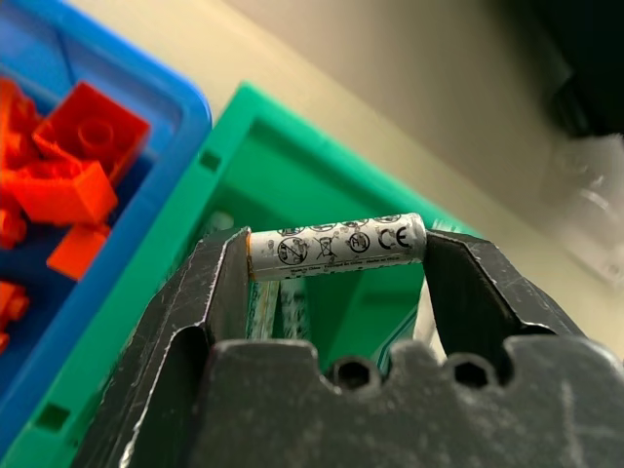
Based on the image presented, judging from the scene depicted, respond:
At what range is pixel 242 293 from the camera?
96 mm

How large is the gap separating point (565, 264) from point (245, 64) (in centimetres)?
28.8

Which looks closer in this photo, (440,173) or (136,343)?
(136,343)

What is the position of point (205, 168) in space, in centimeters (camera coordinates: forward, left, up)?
(12.4, 3.3, 2.1)

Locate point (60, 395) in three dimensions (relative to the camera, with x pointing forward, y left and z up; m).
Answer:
(0.099, 0.064, -0.042)

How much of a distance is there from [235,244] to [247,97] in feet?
0.216

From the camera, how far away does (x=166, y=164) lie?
0.428 ft

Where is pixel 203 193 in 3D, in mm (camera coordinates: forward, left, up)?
(122, 33, 13)

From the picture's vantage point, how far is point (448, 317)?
0.292ft

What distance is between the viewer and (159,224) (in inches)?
4.55

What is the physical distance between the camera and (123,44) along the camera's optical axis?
133mm

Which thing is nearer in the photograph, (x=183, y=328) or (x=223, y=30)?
(x=183, y=328)

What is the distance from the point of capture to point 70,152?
15.0 cm

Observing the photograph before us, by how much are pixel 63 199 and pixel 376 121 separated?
7.36 inches

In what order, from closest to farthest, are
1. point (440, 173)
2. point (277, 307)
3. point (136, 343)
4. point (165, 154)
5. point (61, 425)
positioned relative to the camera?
1. point (136, 343)
2. point (61, 425)
3. point (165, 154)
4. point (277, 307)
5. point (440, 173)

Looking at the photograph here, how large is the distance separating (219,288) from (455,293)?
5.1 cm

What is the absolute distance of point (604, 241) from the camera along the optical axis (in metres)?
0.333

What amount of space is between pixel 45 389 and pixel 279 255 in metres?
0.076

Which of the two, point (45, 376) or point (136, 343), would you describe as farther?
point (45, 376)

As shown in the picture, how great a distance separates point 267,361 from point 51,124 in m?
0.138

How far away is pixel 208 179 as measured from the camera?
12.3 centimetres

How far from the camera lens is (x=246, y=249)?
10.5cm

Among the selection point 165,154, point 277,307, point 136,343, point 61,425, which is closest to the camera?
point 136,343
